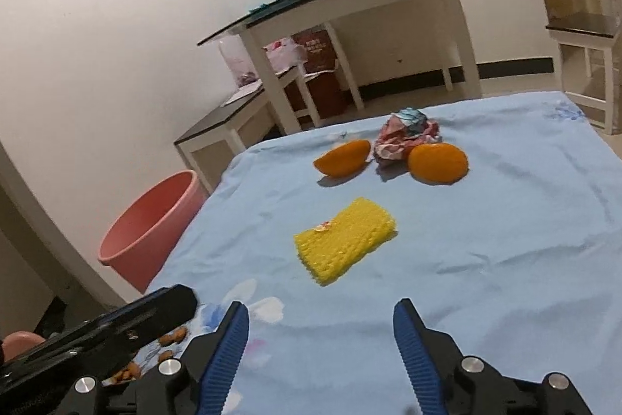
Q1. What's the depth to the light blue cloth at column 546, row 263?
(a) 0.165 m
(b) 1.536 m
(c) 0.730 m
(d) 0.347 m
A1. a

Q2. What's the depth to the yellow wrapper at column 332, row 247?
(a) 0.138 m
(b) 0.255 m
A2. b

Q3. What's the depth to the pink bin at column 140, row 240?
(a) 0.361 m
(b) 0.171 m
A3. a

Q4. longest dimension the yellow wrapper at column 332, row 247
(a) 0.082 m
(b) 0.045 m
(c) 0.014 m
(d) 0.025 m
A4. a

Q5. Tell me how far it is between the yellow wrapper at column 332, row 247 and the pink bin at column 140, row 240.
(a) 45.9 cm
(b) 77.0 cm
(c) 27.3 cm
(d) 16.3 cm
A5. c

